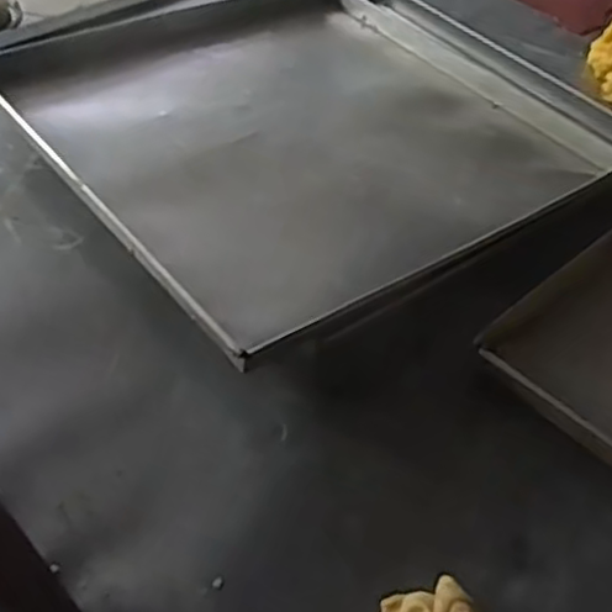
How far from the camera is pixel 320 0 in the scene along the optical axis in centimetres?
111.4

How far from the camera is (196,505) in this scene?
0.628 m

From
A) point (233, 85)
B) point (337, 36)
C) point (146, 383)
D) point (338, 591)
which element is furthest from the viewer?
point (337, 36)

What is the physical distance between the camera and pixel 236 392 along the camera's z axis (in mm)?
666

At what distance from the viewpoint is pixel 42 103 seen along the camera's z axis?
2.843 feet

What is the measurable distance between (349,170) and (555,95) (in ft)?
0.987

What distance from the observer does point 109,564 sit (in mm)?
594

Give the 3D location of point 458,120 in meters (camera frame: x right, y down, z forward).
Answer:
(0.173, -0.211, 0.965)

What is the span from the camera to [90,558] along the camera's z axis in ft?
1.950

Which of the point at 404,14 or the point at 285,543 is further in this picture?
the point at 404,14

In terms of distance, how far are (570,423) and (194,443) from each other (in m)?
0.301

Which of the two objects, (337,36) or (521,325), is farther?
(337,36)

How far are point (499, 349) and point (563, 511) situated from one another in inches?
5.70

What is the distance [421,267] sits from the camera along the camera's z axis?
75.6 centimetres

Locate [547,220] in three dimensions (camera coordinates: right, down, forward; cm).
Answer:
(23.2, -8.3, 82.3)

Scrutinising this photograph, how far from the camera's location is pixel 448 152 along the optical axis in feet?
3.007

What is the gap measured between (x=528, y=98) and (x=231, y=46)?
359mm

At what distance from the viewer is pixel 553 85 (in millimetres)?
1024

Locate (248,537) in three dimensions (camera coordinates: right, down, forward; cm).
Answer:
(-4.1, 16.4, 61.5)

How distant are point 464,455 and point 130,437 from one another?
0.256m

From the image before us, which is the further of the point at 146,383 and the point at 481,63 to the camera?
the point at 481,63

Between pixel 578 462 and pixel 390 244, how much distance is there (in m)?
0.248

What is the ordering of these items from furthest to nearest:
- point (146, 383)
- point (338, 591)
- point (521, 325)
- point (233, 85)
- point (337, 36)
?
point (337, 36) → point (233, 85) → point (521, 325) → point (146, 383) → point (338, 591)
